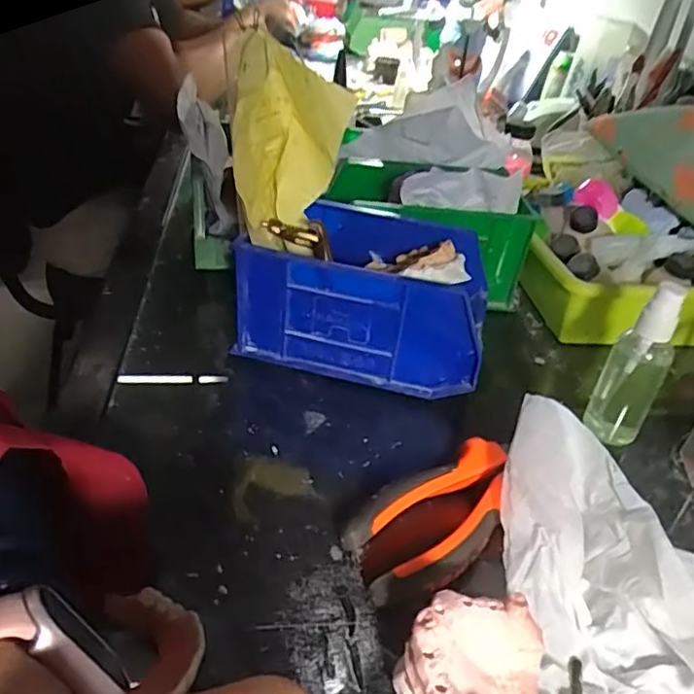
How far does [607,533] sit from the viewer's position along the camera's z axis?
301mm

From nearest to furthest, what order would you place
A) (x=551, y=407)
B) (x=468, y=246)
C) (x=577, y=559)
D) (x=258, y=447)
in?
1. (x=577, y=559)
2. (x=551, y=407)
3. (x=258, y=447)
4. (x=468, y=246)

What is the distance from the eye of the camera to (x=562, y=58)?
97.0 cm

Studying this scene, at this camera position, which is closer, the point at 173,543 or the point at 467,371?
the point at 173,543

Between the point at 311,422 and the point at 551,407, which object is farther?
the point at 311,422

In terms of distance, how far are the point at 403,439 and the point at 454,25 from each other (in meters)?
0.857

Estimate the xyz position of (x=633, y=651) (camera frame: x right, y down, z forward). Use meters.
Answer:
(0.130, 0.138, 0.281)

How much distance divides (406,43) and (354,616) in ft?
4.126

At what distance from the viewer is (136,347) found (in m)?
0.448

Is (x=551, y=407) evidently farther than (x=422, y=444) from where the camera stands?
No

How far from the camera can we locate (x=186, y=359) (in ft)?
1.433

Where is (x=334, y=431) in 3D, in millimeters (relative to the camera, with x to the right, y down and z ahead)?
(-8, 53, 391)

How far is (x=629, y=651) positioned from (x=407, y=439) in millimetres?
163

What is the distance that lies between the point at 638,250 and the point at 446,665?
366 mm

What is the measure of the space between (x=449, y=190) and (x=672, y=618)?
0.316m

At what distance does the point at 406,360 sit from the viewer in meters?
0.417

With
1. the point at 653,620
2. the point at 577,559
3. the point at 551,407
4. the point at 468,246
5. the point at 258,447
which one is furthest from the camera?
the point at 468,246

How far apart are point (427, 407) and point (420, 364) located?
30 mm

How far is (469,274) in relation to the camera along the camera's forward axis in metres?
0.430

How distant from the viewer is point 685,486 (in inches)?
15.12

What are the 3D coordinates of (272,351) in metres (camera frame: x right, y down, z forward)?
(-0.053, 0.003, 0.440)

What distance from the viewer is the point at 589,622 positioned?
11.47 inches

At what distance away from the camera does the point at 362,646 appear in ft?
0.913
